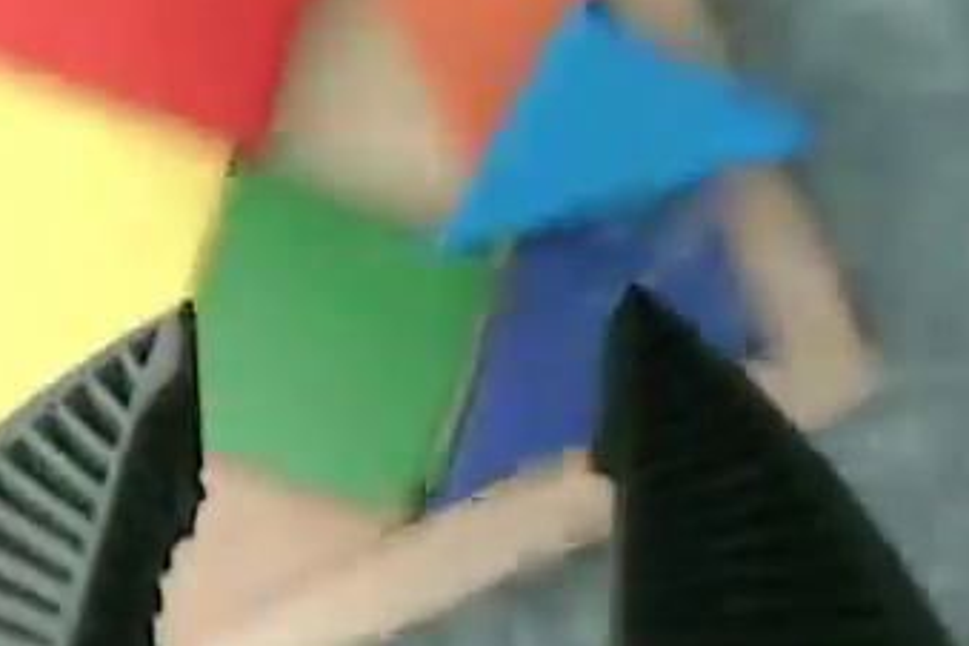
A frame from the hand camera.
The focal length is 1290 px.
Prompt: Does the green square have a width larger than 0.9 in?
A: Yes
B: No
Response: A

Prompt: If the light blue triangle at <615, 121> is your reference, is the green square up or down in this image?
A: up
B: down
Response: B

Prompt: left or right: which way does the light blue triangle at <615, 121> go to reach the green square?
A: left
B: right
Response: A

Prompt: The yellow triangle at <32, 212> is where the green square has to end up. Which way does it move, left or right?
A: right
B: left
Response: B

